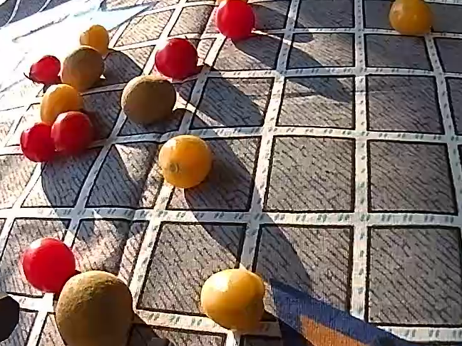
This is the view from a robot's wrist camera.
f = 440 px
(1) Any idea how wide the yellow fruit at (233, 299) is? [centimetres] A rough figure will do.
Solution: approx. 2 cm
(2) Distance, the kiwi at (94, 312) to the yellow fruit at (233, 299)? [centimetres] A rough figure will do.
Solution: approx. 4 cm
